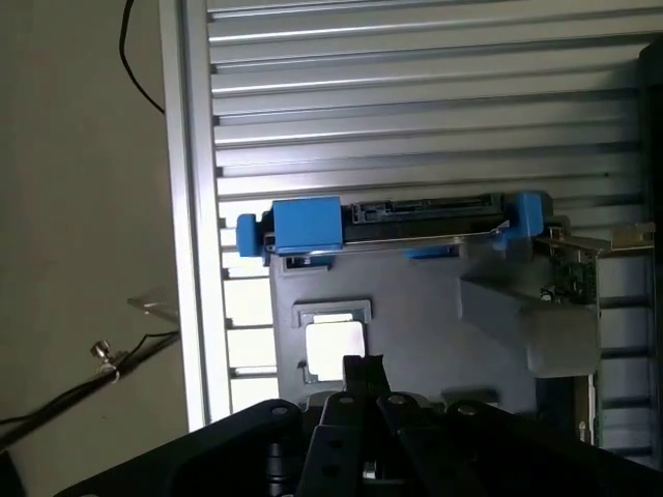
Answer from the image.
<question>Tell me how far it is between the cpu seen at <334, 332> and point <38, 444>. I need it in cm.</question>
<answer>Roughly 138.0 centimeters.</answer>
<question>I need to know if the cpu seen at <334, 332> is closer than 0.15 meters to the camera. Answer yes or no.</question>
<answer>No.</answer>
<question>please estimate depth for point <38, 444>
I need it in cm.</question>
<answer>Roughly 121.6 centimeters.</answer>
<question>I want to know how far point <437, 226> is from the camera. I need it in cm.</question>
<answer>Roughly 15.7 centimeters.</answer>
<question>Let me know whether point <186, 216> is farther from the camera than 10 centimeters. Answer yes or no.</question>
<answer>Yes.</answer>
